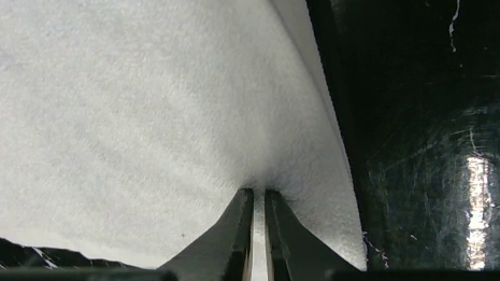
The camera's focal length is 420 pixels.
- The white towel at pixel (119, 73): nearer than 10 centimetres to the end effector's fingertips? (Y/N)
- Y.
